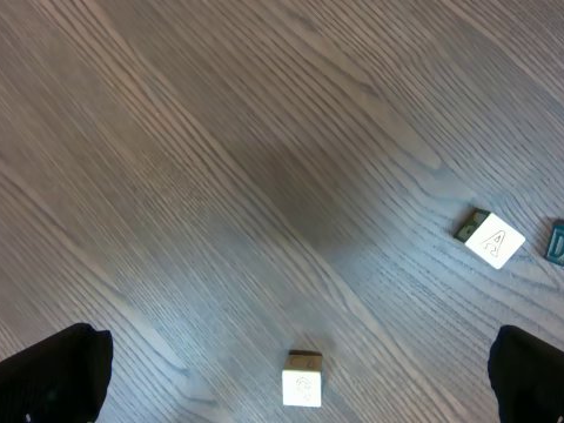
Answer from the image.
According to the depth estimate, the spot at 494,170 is 29.5 centimetres from the camera.
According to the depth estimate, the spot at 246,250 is 33.2 centimetres from the camera.
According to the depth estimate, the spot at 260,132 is 32.2 centimetres from the camera.
